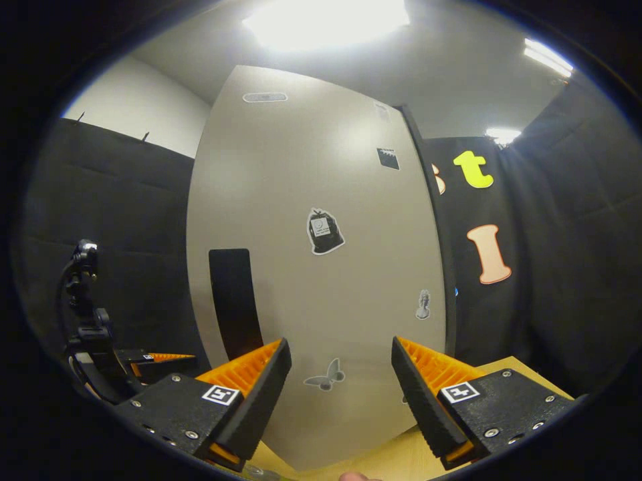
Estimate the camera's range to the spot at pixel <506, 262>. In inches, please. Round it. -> 26 in
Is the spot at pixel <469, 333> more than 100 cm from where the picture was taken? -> no
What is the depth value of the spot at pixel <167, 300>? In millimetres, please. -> 657 mm
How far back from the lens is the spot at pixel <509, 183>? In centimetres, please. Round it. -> 74 cm
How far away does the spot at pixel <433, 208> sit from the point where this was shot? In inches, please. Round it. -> 13 in
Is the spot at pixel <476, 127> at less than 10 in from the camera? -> no
